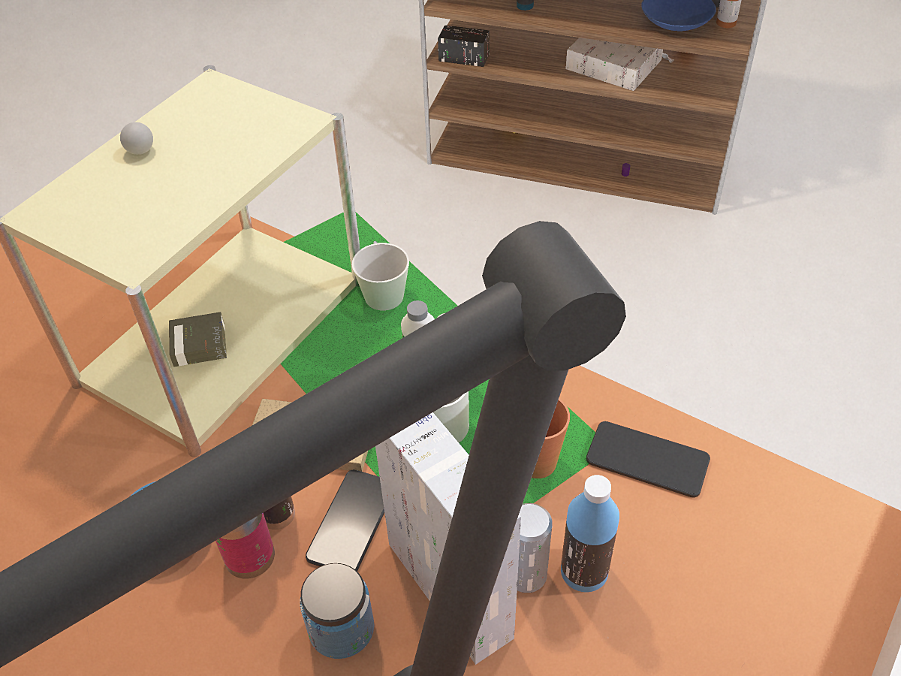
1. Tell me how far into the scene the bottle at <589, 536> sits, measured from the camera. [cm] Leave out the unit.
113
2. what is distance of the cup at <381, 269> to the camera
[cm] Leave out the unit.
159
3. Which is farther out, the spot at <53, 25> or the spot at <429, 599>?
spot at <53, 25>
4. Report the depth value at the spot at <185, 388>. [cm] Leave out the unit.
144
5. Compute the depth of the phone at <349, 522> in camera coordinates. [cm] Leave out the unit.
129
